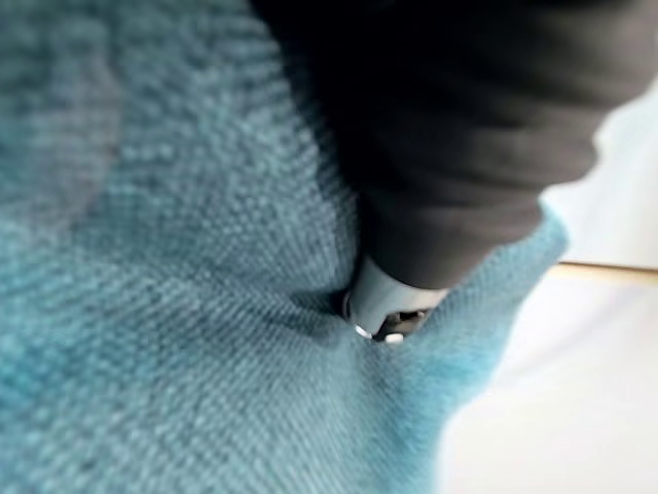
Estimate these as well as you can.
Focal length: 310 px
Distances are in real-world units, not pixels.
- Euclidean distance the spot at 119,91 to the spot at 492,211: 3 in
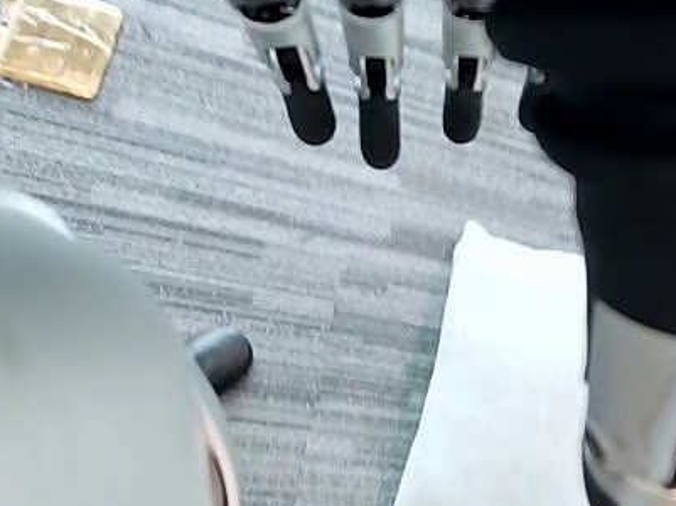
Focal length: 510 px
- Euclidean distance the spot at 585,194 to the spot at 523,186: 26 in
